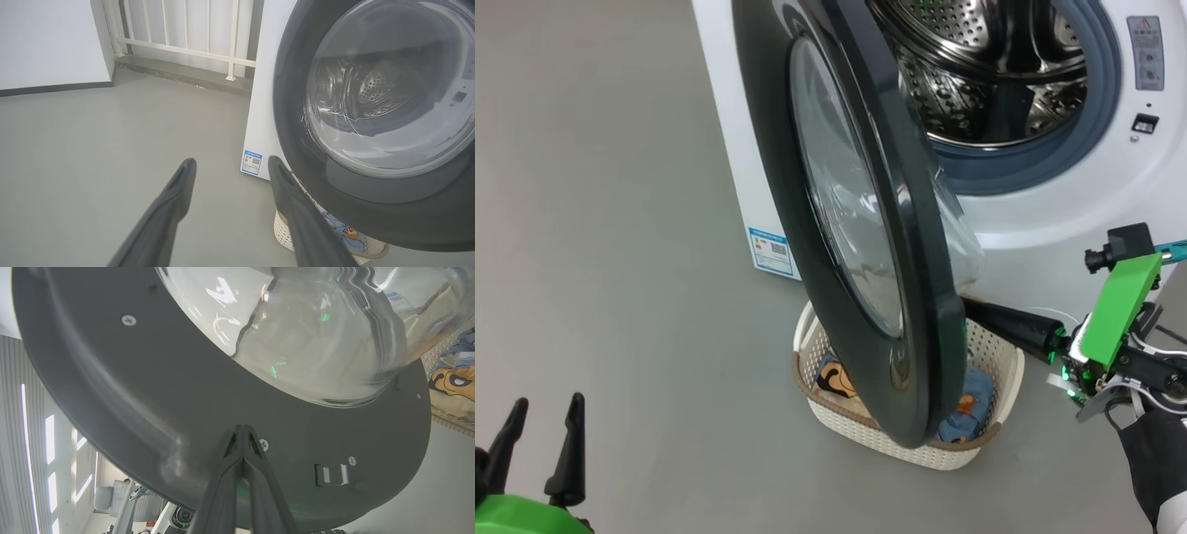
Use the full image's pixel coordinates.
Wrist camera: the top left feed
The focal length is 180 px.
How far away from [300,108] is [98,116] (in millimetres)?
1056

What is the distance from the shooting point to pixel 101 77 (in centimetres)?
122.1

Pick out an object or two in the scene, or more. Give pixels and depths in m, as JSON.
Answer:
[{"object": "white railing", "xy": [186, 36], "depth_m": 1.373}]

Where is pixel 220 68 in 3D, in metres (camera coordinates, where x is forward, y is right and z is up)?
(1.488, -0.123, 0.470)

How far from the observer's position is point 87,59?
1.140 m

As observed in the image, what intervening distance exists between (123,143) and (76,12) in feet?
2.728

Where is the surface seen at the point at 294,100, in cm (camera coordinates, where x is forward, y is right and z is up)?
(49.6, 15.8, 7.3)

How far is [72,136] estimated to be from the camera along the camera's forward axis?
85.1 cm

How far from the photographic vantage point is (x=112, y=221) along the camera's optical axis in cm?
54.1

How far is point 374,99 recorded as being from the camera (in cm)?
47.8

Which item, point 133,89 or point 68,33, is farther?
point 133,89

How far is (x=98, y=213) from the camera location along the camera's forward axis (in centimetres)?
55.5

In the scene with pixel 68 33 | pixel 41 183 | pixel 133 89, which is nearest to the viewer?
pixel 41 183

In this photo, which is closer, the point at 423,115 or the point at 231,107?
the point at 423,115

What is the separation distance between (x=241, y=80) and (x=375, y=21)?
3.504 feet

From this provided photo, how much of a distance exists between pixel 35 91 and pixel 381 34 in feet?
5.753

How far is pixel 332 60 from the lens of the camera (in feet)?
1.501

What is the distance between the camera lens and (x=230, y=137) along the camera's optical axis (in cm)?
95.4
